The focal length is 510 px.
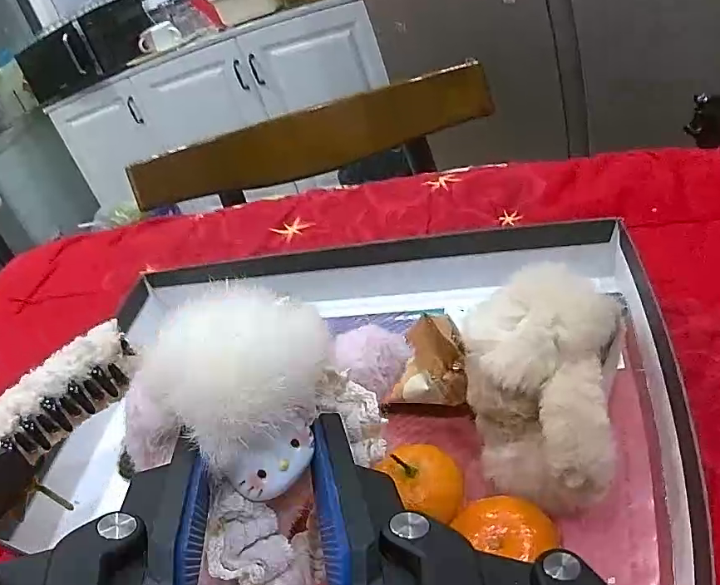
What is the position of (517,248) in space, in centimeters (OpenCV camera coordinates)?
(8.8, -2.4, 27.6)

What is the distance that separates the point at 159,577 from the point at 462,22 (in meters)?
1.159

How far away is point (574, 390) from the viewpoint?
15.9 centimetres

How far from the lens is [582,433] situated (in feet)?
0.486

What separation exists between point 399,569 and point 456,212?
317 millimetres

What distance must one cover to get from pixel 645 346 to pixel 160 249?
0.396 metres

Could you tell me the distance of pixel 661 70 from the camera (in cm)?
113.9

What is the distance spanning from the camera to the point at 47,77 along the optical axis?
1.571 metres

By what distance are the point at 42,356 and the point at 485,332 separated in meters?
0.351

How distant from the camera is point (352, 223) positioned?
0.395 m

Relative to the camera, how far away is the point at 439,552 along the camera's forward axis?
0.071 metres

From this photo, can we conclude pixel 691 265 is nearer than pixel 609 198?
Yes

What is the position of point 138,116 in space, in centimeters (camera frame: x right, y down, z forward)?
(-80.3, -66.7, 170.4)

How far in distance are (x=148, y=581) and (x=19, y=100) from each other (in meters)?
2.203

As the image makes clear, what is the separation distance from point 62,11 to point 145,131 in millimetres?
696

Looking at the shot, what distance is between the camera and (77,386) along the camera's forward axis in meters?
0.180

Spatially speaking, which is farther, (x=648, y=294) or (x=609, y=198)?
(x=609, y=198)

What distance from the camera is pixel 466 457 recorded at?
207mm

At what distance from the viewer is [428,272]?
0.958 feet

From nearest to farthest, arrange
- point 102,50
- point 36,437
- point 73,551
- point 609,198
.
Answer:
point 73,551, point 36,437, point 609,198, point 102,50

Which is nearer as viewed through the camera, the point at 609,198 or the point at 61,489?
the point at 61,489

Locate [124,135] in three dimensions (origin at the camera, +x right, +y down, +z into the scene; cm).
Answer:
(-87.3, -60.6, 173.2)

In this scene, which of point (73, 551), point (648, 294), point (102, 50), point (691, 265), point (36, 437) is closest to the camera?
point (73, 551)
